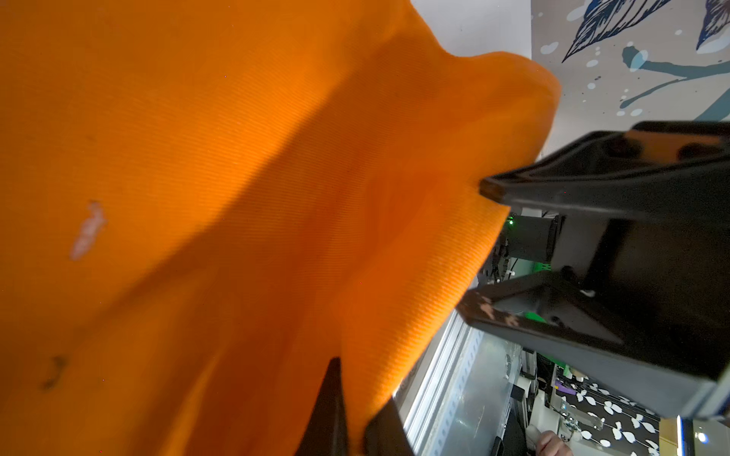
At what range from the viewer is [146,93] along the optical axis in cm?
7.4

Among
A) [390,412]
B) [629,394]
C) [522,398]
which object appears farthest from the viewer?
[522,398]

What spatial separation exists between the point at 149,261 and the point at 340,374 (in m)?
0.07

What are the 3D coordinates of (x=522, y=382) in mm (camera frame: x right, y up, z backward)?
(453, -419, -717)

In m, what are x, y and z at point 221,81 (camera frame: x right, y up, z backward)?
(-0.047, 0.044, -0.085)

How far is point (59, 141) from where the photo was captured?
0.07m

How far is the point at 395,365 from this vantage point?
7.3 centimetres

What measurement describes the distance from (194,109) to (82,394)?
89mm

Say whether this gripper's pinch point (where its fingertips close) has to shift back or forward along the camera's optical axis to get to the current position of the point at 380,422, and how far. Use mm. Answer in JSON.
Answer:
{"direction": "back", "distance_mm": 31}

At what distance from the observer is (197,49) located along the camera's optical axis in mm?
81

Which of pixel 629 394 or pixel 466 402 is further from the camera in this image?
pixel 466 402

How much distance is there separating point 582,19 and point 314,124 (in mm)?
583

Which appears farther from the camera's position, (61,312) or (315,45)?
(315,45)

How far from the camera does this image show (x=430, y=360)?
272 mm

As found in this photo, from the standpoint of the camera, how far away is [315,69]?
10.9cm

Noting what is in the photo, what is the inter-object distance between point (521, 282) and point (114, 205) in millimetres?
172

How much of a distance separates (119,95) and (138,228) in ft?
0.12

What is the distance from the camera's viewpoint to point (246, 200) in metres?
0.10

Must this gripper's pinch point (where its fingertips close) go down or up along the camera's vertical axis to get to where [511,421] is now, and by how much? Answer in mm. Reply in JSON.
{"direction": "down", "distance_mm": 435}

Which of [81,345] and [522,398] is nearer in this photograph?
[81,345]

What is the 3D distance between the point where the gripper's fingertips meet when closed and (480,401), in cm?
46.1

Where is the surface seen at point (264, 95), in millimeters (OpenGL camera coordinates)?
(-36, 45, -95)

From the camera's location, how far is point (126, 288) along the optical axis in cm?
7.9

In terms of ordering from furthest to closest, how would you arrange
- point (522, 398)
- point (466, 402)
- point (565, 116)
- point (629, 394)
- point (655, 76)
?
point (522, 398)
point (565, 116)
point (655, 76)
point (466, 402)
point (629, 394)

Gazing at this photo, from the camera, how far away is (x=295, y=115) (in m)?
0.11

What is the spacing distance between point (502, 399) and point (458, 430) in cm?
29.4

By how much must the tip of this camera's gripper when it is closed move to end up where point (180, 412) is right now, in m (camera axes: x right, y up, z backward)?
(-0.069, -0.017, -0.002)
